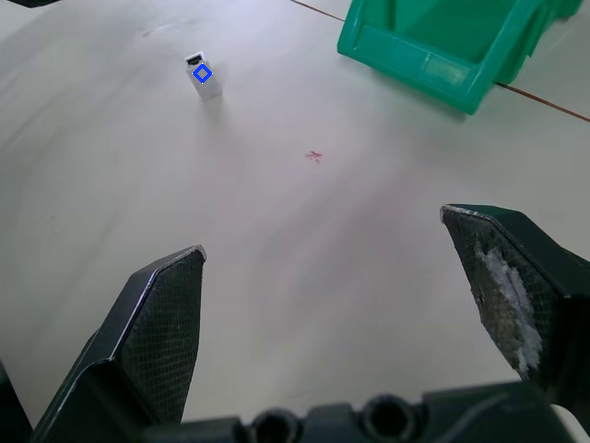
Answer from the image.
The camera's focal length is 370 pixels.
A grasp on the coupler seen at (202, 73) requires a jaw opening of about 2.0 centimeters.
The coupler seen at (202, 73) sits 30.0 centimeters from the camera.
